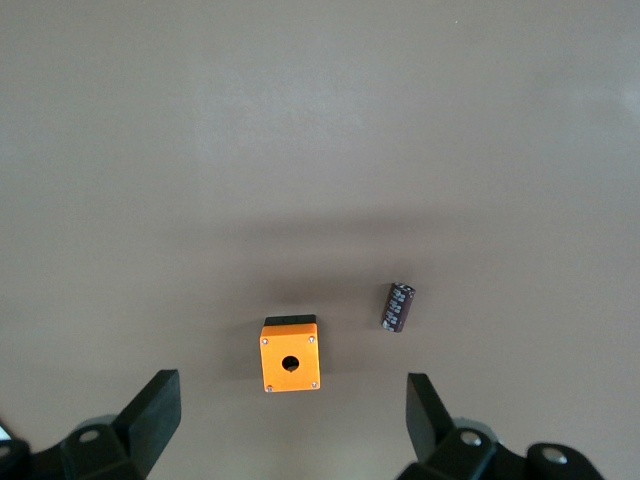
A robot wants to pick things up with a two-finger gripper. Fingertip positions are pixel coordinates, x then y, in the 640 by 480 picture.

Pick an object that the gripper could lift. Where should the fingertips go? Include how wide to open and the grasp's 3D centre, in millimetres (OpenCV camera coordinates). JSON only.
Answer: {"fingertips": [[257, 354], [324, 349]], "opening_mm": 90, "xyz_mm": [-42, 149, 523]}

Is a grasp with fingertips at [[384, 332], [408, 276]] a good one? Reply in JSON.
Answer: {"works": true}

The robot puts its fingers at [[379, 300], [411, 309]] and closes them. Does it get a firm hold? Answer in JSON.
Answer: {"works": true}

